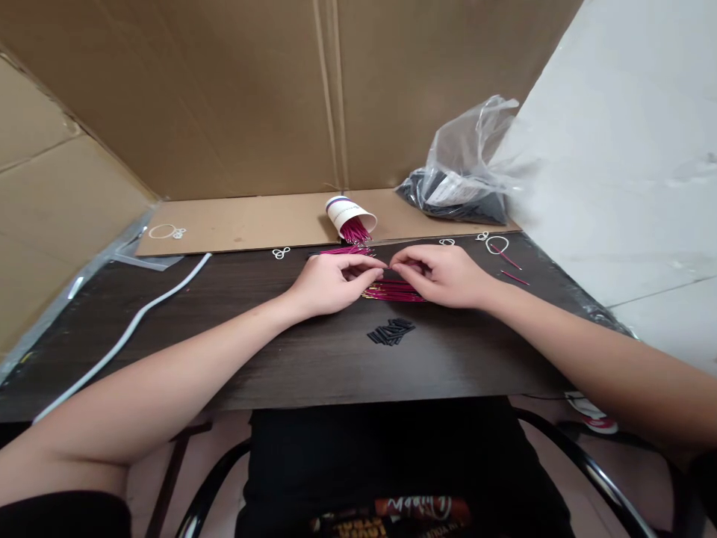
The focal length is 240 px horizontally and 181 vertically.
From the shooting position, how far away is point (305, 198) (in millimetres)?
521

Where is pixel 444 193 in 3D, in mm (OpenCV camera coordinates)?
(142, -164, 391)

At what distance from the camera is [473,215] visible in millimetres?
445

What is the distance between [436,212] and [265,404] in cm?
45.2

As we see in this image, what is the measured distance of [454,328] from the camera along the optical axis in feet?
1.06

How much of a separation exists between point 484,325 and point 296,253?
33.7 centimetres

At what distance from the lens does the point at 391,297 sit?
35.6cm

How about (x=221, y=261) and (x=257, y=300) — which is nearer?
(x=257, y=300)

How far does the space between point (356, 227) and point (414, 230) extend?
11.1cm

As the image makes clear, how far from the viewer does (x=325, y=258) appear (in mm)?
285

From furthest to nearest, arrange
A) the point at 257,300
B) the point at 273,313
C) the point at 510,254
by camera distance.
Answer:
the point at 510,254 → the point at 257,300 → the point at 273,313

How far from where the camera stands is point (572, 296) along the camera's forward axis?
36.4 centimetres

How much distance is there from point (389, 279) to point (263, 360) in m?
0.23

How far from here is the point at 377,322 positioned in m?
0.33

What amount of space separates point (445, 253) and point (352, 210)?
19.8 cm

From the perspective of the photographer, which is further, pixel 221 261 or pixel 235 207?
pixel 235 207

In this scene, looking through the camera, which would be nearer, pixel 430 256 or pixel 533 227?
pixel 430 256

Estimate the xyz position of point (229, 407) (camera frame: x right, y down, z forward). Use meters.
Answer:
(-0.148, 0.209, 0.270)

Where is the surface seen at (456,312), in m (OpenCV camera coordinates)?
(0.141, 0.082, 0.340)

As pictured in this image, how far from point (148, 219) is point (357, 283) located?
0.50 meters

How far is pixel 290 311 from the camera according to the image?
268 millimetres

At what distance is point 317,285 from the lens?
27.7 centimetres

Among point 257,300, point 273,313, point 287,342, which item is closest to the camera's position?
point 273,313
